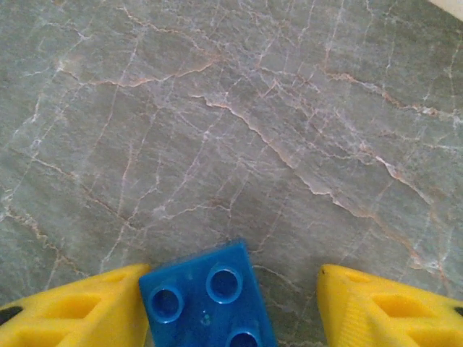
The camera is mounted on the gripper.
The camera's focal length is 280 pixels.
sideways move to the blue lego at (x=206, y=303) (cm)	left 0.8
